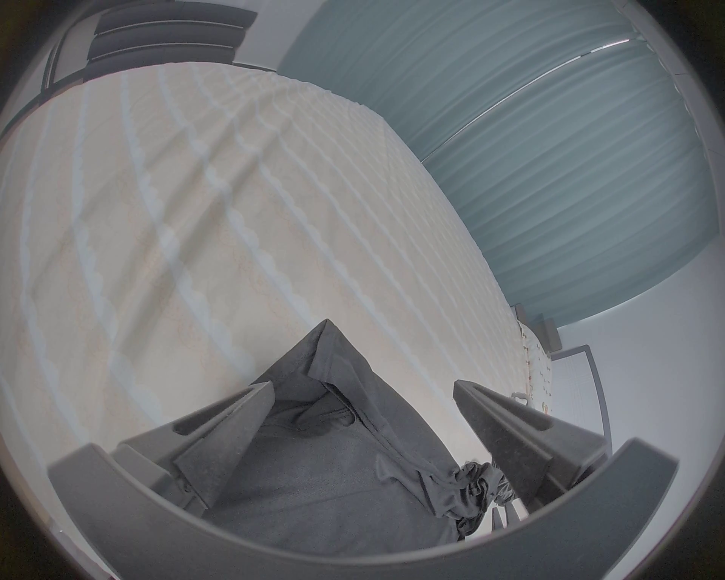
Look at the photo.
**Question:** Who's closer to the camera, the spot at (360, 168) or the spot at (511, 150)? Return JSON.
**Answer:** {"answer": "spot at (360, 168)"}

**Question:** Which object, the spot at (374, 126) or the spot at (295, 434), has more distance to the camera? Return JSON.
**Answer:** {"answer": "spot at (374, 126)"}

**Question:** Please compute the straight-line distance between the spot at (207, 295) and the spot at (360, 168). [inches] Return JSON.
**Answer:** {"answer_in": 15.9}

**Question:** The spot at (250, 251) — depth in inches? Return JSON.
**Answer:** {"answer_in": 6.9}

